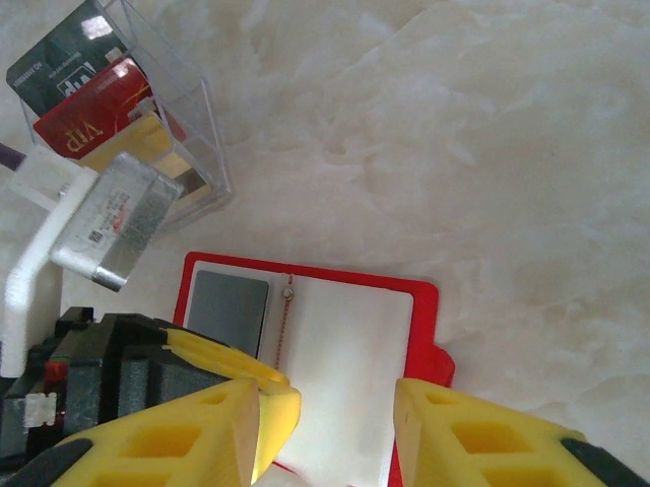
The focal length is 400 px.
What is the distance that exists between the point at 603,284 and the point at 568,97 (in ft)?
0.282

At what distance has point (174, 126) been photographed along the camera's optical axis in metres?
0.234

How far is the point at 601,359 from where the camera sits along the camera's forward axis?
162 millimetres

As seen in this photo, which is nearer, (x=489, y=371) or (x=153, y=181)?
(x=153, y=181)

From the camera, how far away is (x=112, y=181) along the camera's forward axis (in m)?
0.128

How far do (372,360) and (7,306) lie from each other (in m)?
0.145

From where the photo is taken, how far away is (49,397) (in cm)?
10.9

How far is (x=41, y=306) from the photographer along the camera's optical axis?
0.130m

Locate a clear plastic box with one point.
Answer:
(188, 122)

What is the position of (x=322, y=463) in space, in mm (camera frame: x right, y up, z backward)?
(-1, -106, -195)

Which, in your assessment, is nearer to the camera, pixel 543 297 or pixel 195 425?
pixel 195 425

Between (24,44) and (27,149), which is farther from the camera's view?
(24,44)

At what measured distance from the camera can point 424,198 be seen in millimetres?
203

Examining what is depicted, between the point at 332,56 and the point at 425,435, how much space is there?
0.737ft

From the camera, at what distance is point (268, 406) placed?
0.145 meters

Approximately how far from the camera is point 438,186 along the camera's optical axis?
0.658ft

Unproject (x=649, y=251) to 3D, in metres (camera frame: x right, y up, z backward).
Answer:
(0.132, -0.001, -0.161)

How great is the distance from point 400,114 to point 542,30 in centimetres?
7.6
